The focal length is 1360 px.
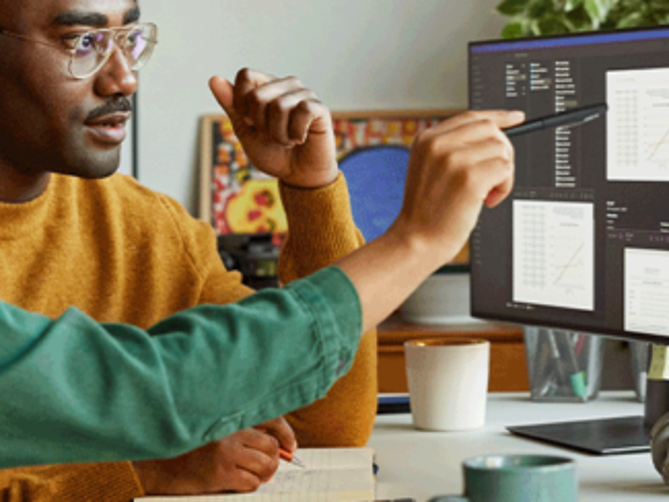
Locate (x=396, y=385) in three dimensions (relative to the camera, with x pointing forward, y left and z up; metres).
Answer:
(2.65, -0.12, -0.26)

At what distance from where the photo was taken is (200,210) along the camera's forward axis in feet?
10.7

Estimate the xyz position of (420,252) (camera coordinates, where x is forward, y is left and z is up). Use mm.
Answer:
(994, -62, -1)

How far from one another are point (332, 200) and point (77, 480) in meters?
0.43

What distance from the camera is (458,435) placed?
1567 mm

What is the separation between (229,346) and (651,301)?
725mm

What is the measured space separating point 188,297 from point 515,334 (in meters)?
1.24

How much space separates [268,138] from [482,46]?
359 millimetres

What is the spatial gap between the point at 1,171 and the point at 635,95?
711 mm

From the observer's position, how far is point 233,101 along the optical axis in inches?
53.7

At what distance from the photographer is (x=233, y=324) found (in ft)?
2.89

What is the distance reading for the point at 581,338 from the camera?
5.86 ft

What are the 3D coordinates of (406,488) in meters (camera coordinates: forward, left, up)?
(1.27, -0.07, -0.22)

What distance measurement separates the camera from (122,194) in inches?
66.0

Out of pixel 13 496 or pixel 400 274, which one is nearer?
pixel 400 274

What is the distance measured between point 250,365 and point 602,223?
74 cm

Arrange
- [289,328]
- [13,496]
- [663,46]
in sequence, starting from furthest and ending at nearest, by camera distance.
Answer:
[663,46]
[13,496]
[289,328]

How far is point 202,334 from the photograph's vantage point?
0.87 metres

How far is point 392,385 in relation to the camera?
2654 millimetres

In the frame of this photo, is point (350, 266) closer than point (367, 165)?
Yes

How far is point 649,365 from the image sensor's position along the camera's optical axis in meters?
1.57

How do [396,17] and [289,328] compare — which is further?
[396,17]

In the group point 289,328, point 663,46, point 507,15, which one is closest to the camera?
point 289,328
